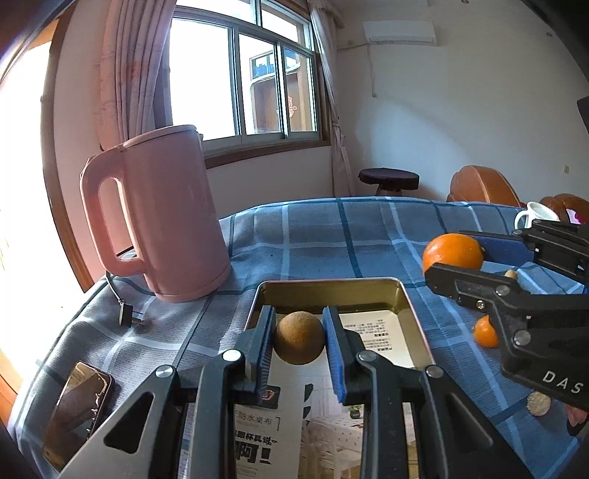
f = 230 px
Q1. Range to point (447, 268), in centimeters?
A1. about 9.7 centimeters

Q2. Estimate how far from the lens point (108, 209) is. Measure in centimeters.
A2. about 63.1 centimeters

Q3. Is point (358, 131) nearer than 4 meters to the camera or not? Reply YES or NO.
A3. YES

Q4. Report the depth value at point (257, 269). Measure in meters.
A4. about 0.338 meters

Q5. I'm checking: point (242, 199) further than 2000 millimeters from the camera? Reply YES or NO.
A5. NO

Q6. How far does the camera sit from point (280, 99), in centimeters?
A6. about 154.4 centimeters

